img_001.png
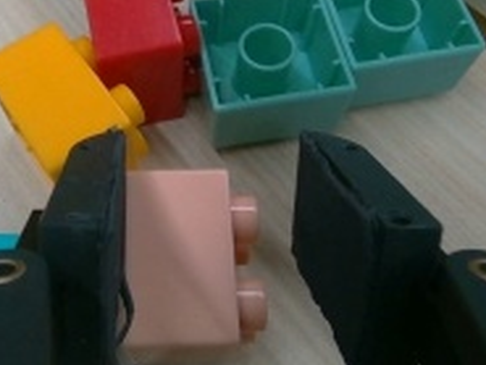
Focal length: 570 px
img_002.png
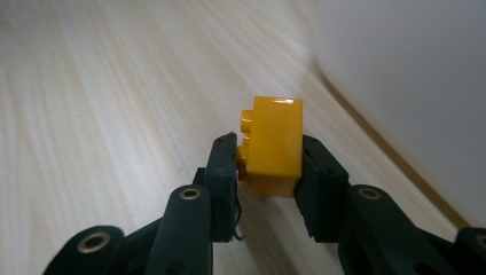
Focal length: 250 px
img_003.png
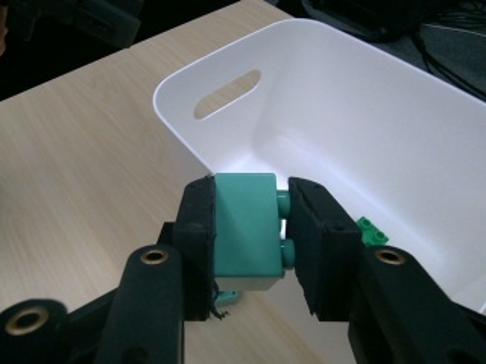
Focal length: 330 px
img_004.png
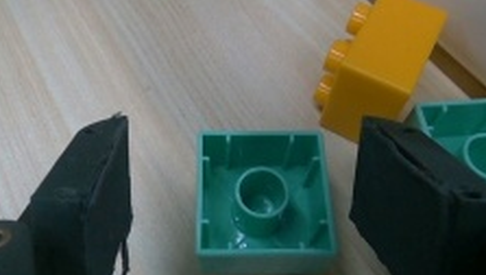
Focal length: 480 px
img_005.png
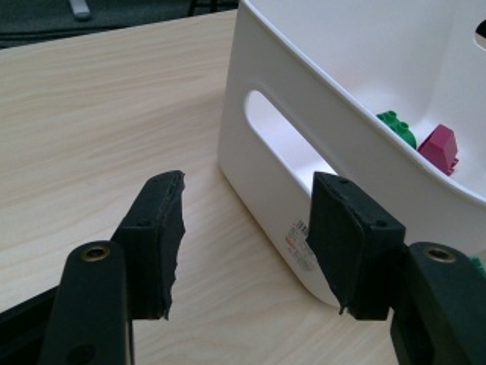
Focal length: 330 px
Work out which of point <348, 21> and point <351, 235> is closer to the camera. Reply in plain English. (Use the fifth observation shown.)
Point <351, 235> is in front.
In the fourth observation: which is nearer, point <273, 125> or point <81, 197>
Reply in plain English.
Should be point <81, 197>.
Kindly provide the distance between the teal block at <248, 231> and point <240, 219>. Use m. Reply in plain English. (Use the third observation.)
I'd say 0.004 metres.
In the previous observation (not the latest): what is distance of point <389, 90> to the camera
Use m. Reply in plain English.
The camera is 0.121 metres from point <389, 90>.
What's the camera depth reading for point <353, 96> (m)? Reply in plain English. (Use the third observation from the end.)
Point <353, 96> sits about 0.319 metres away.
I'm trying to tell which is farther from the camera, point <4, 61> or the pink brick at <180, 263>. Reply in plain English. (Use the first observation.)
Point <4, 61>.
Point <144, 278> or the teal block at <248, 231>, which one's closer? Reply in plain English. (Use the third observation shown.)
Point <144, 278> is nearer the lens.
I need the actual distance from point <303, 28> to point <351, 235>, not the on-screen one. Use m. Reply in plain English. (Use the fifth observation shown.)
My estimate is 0.208 metres.
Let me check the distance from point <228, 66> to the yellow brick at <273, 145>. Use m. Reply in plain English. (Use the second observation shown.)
Somewhere around 0.078 metres.
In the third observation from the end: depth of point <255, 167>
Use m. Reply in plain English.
Roughly 0.383 metres from the viewpoint.
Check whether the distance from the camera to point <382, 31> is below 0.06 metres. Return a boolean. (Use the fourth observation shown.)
False
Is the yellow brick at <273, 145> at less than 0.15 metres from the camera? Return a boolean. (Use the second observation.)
True
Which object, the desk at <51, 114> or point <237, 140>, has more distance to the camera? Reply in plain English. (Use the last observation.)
The desk at <51, 114> sits farther back.
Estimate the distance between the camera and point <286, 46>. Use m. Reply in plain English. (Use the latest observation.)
Somewhere near 0.149 metres.
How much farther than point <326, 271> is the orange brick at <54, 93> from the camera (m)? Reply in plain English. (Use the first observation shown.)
The gap is 0.023 metres.
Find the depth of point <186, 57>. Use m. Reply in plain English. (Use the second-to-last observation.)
Somewhere near 0.160 metres.
